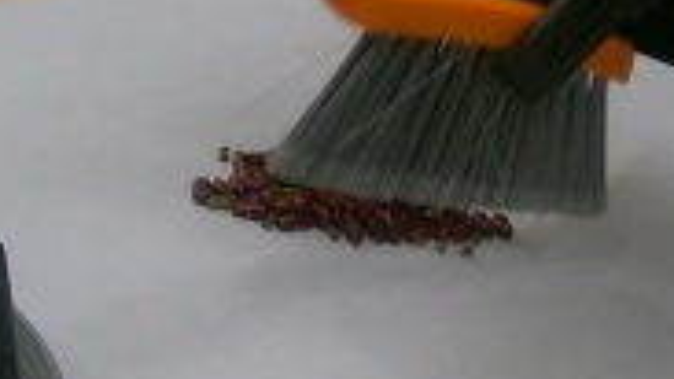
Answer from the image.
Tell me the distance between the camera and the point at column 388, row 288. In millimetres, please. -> around 306 millimetres
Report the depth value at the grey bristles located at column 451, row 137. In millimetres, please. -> around 294 millimetres
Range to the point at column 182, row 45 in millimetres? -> around 469 millimetres
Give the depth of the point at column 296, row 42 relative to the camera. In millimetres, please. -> around 512 millimetres
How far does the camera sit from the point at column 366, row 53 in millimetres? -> around 285 millimetres
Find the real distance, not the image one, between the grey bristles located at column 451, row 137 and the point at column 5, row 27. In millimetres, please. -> around 276 millimetres
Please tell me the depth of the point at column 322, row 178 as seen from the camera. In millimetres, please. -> around 284 millimetres
